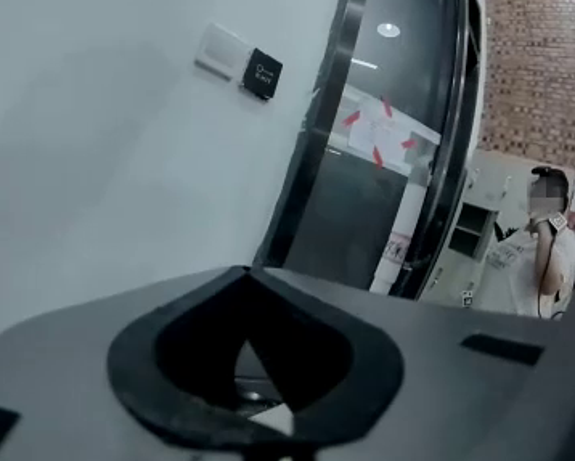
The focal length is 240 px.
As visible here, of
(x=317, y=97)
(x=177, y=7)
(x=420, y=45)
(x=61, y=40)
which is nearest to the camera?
(x=61, y=40)

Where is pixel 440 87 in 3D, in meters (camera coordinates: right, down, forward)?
(0.649, -0.522, 0.806)

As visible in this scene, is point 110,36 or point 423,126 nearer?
point 110,36

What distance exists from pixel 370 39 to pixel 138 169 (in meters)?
0.788

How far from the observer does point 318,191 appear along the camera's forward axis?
699 millimetres

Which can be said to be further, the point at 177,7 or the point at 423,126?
the point at 423,126

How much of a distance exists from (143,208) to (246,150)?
10.13 inches

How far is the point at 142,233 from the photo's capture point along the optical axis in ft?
1.440

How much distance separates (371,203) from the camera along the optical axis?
831 mm

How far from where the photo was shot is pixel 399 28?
0.650 m

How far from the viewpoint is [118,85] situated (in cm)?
29.3

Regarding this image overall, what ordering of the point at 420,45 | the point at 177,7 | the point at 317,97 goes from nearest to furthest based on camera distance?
the point at 177,7 < the point at 317,97 < the point at 420,45

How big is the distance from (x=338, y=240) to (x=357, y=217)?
99 mm

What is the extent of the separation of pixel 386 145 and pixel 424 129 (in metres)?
0.224

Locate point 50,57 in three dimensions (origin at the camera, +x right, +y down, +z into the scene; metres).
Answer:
(-0.370, -0.247, 0.199)

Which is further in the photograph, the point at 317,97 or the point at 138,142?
the point at 317,97

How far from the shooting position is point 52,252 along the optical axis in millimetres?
334

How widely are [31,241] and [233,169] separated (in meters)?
0.436

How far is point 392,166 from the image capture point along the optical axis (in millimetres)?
815

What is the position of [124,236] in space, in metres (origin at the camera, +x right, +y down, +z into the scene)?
(-0.313, 0.029, 0.417)

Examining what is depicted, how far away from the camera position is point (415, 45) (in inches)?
27.54

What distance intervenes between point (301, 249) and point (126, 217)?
1.604 ft

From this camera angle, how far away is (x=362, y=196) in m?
0.796
